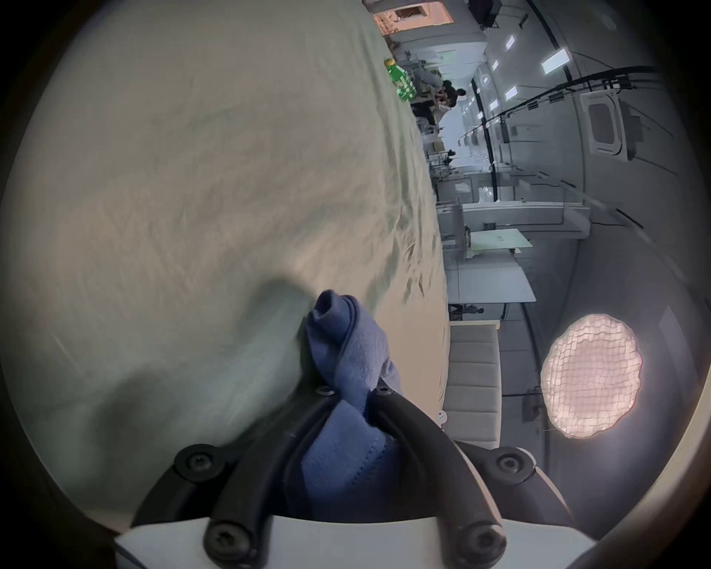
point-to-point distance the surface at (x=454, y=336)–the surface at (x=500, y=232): 3.89m
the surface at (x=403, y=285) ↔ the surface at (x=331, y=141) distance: 0.27m
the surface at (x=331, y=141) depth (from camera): 0.18m
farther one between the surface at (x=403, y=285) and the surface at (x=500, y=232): The surface at (x=500, y=232)
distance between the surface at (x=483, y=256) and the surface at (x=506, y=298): 1.48m
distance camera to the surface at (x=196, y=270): 0.08m
